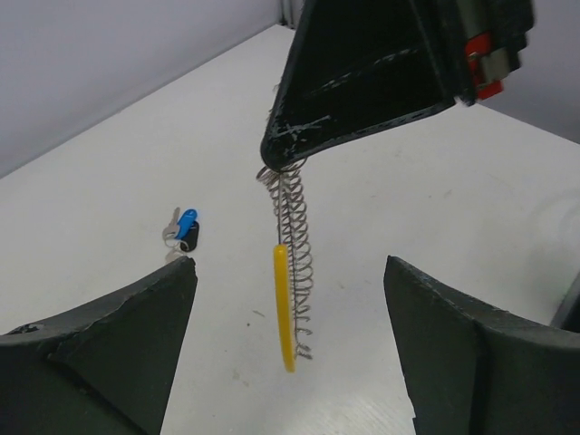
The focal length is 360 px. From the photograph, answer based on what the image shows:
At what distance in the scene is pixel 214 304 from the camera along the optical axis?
1.319ft

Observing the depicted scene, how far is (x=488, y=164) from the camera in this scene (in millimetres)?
496

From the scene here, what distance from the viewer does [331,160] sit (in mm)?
523

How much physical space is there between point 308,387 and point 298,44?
31.2 centimetres

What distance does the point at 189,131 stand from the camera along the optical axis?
587mm

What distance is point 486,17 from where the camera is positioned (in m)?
0.103

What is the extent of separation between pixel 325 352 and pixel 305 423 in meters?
0.067

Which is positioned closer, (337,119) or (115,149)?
(337,119)

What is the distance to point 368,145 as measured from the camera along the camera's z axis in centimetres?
53.7

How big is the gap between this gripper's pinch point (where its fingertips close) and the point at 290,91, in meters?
0.071

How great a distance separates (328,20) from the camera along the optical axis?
12.5cm

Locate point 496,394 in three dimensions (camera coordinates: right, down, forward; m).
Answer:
(0.040, 0.034, 0.068)

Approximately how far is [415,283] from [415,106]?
6.8 cm

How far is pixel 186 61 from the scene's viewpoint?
0.703m

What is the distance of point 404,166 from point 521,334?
462mm

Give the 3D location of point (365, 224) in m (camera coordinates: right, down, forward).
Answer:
(0.095, 0.004, 0.452)

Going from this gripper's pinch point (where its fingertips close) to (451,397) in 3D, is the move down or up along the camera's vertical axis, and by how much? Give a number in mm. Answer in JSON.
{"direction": "down", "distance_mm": 26}

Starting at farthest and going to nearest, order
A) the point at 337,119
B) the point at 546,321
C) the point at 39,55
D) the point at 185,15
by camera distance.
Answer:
1. the point at 185,15
2. the point at 39,55
3. the point at 546,321
4. the point at 337,119

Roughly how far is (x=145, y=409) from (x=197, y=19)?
736 mm

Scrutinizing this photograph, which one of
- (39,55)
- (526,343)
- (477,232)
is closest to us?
(526,343)

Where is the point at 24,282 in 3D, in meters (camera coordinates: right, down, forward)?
(-0.333, 0.077, 0.439)

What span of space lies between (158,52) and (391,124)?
648 millimetres

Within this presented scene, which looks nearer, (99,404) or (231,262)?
(99,404)

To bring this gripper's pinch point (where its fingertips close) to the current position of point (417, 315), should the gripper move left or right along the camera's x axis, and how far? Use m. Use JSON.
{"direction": "right", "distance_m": 0.040}

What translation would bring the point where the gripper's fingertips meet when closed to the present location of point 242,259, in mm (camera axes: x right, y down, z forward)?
(-59, 29, 286)

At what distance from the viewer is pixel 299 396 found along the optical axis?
340 millimetres

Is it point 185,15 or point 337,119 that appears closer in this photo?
point 337,119
